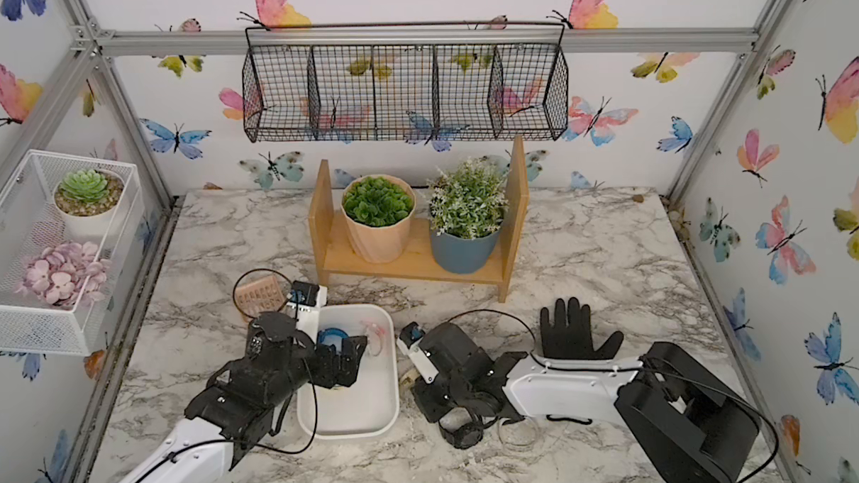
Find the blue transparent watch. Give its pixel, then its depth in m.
(328, 336), 0.992 m
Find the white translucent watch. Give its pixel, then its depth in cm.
(517, 436), 89.0 cm
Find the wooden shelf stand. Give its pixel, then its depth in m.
(333, 259), 1.024 m
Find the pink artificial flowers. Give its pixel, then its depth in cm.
(62, 274), 63.1 cm
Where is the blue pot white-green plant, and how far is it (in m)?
(469, 197), 0.895 m
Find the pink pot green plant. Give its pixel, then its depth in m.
(377, 209), 0.946 m
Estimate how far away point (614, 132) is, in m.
1.14
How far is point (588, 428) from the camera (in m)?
0.89
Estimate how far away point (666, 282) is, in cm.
108.2
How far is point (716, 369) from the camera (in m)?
0.96
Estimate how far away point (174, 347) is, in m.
0.99
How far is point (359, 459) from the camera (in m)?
0.87
